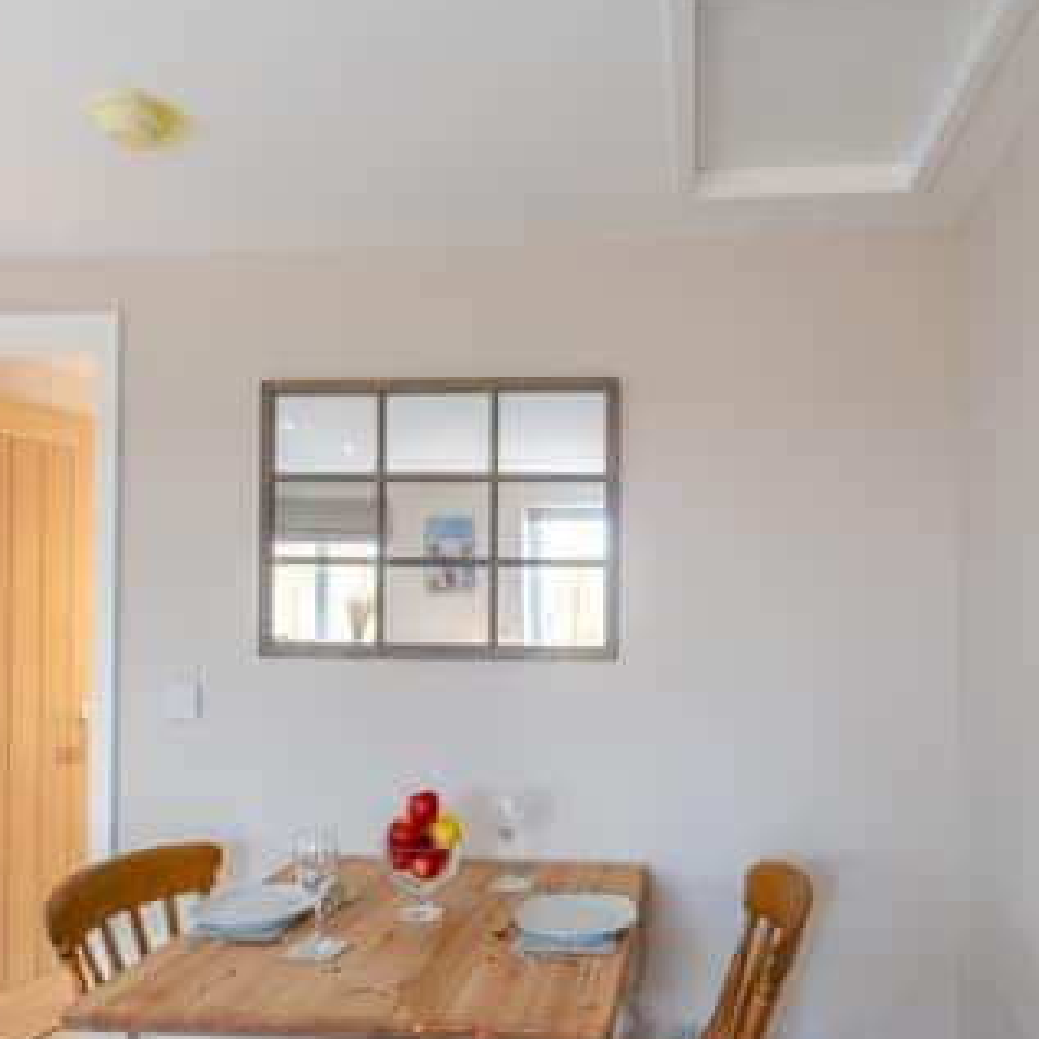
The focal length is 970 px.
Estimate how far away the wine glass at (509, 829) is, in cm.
239.8
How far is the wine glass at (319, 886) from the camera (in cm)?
201.6
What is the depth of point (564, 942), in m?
1.800
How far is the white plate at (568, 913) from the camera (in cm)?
192.3
